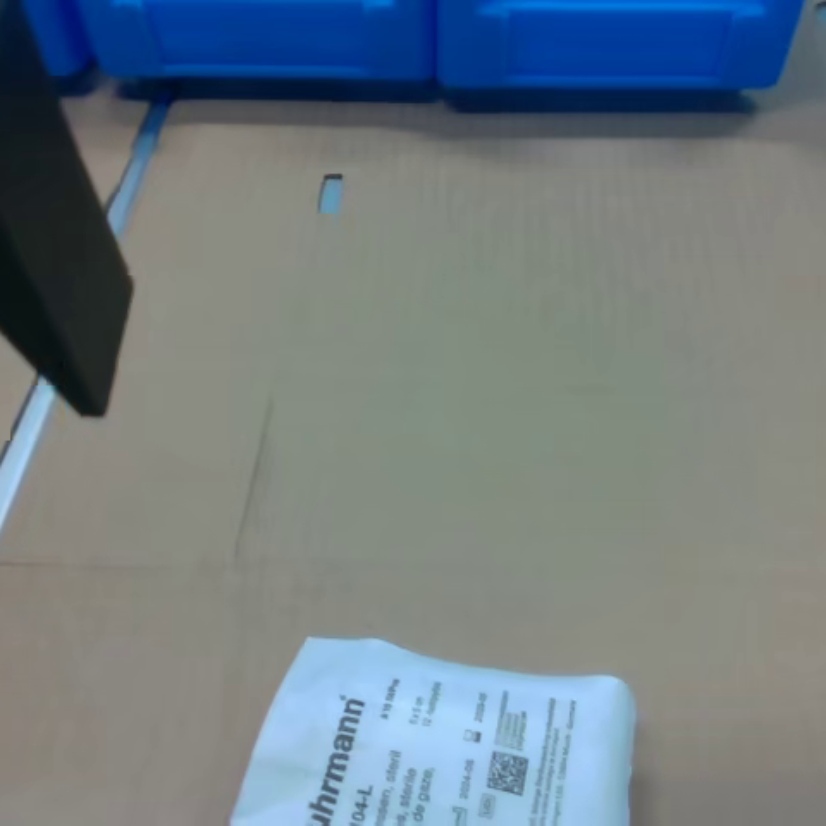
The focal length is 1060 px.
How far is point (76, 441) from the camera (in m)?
0.351
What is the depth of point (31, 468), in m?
0.343
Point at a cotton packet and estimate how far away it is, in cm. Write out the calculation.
Position in the image: (443, 742)
Edge pixels: (260, 732), (634, 732)
Apparent size = 634 - 260 = 374 px
True size ~ 8.7 cm
Depth = focal length * true size / apparent size = 1060 * 8.7 / 374 = 24.7 cm
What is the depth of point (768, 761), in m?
0.277
